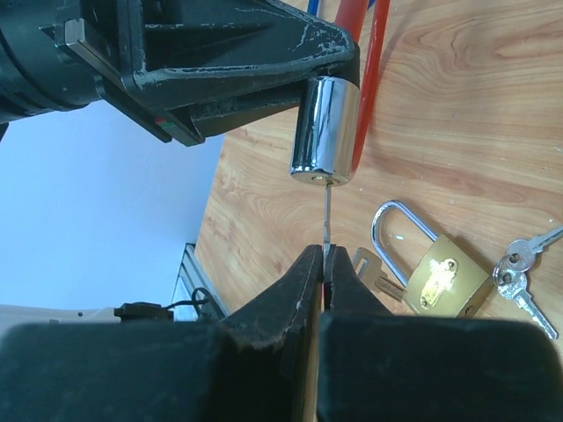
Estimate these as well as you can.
For grasp planning: is the width of the padlock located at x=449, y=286 less than 30 mm? (Y/N)
N.
Is it left or right that the small silver key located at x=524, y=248 needs to move in order to be horizontally centred in the image?
Left.
right or left: to end up in the horizontal centre of the frame, which way does the padlock move?
Left.
